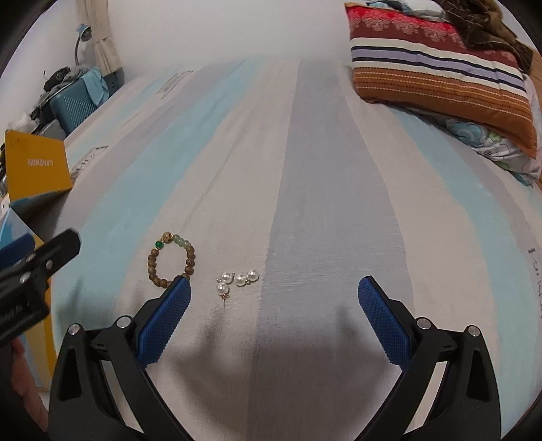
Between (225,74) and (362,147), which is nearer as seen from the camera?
(362,147)

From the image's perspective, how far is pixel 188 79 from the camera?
66.4cm

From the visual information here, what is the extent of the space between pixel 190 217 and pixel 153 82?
94.4 cm

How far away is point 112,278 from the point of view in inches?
6.89

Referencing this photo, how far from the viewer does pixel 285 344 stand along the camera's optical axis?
0.15 meters

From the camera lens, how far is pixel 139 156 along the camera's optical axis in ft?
1.10

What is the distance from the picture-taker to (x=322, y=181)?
0.888 ft

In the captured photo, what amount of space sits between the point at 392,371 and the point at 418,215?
0.20m

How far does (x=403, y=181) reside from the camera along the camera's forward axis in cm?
27.5

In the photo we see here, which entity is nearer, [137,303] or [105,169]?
[137,303]

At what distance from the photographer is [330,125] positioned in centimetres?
39.1

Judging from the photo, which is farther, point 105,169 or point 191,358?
point 105,169

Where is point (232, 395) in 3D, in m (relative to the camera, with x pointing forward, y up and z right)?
(0.119, -0.137, -0.035)

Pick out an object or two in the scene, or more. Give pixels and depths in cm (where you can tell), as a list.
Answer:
- striped bed (305, 170): 28.7 cm
- wooden bead bracelet (171, 260)

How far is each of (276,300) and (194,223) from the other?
0.13m

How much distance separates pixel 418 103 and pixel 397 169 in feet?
1.23

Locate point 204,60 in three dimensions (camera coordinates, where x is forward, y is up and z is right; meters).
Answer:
(0.783, 0.819, -0.371)

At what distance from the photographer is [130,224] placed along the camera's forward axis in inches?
8.84
